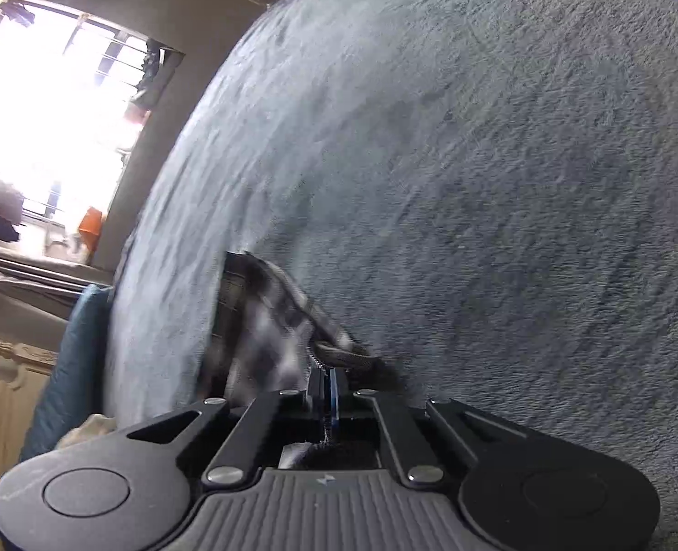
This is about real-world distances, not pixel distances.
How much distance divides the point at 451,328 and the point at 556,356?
53 mm

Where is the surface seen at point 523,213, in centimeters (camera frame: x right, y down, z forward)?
(8.6, -3.0, 14.2)

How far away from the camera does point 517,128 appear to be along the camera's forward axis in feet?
0.51

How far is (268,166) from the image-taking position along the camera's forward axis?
35.6 cm

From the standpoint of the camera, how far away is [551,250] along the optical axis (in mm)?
127

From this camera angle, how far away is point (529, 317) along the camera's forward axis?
0.13 metres

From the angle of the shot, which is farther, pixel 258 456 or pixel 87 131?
pixel 87 131

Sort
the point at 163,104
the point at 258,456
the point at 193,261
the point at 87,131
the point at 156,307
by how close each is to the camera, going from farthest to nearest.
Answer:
the point at 87,131
the point at 163,104
the point at 156,307
the point at 193,261
the point at 258,456

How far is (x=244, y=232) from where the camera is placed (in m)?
0.35

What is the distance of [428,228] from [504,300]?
61 millimetres

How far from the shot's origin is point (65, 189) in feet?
6.30

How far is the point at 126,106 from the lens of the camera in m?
1.67

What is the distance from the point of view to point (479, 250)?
15.4 cm

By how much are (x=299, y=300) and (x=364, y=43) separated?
10.89 inches

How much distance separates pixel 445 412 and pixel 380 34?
349 millimetres

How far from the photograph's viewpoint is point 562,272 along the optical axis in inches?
4.76

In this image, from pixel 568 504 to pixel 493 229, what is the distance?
0.432 feet

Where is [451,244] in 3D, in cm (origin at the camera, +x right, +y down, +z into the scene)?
(5.7, -1.6, 16.6)

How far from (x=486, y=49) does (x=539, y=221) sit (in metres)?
0.14

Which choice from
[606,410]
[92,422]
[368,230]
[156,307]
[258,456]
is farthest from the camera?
[92,422]

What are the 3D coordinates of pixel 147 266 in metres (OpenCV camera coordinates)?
(-0.462, -0.027, 0.731)

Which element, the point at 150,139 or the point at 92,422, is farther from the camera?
the point at 150,139

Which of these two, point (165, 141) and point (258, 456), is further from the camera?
point (165, 141)
